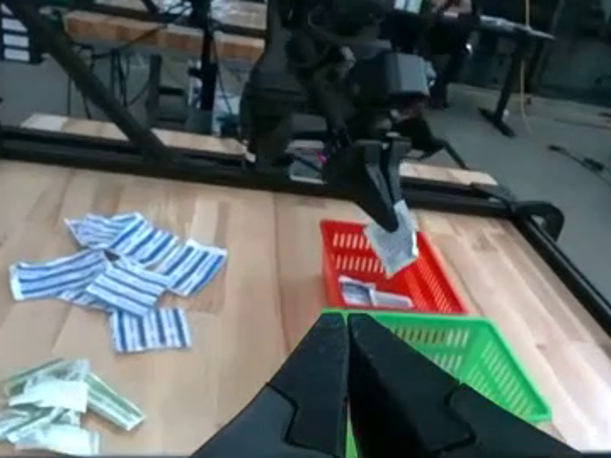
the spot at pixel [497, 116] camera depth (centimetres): 479.8
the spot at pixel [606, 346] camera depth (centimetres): 56.6
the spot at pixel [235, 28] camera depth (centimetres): 168.8
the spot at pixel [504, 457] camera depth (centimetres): 5.5
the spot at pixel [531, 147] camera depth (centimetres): 443.4
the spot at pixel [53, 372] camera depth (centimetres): 39.2
